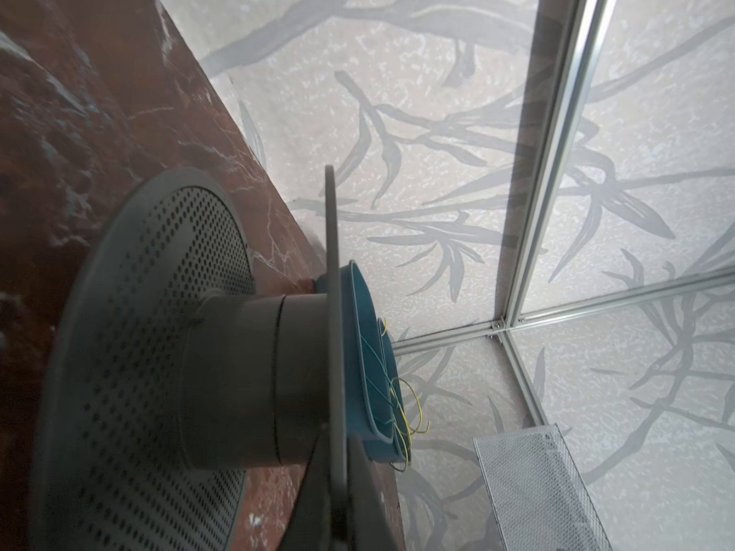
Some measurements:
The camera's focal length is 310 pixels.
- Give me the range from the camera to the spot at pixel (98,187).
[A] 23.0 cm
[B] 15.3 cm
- [B]
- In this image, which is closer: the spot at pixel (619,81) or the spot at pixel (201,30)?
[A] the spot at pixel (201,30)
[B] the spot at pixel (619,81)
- [A]
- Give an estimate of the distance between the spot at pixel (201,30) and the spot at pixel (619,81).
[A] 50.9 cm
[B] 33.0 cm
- [A]
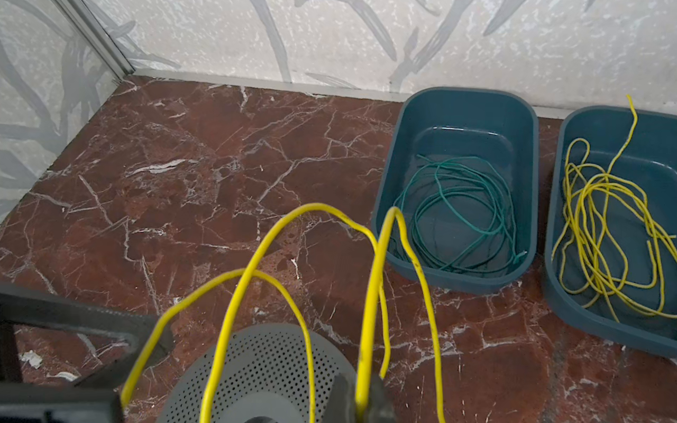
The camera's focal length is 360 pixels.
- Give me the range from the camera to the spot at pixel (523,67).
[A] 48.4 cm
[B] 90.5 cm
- [A]
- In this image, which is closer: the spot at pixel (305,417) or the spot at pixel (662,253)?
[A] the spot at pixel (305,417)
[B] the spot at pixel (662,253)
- [A]
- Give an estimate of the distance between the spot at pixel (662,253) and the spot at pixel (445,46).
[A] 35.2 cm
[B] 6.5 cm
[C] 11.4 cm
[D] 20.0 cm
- [A]
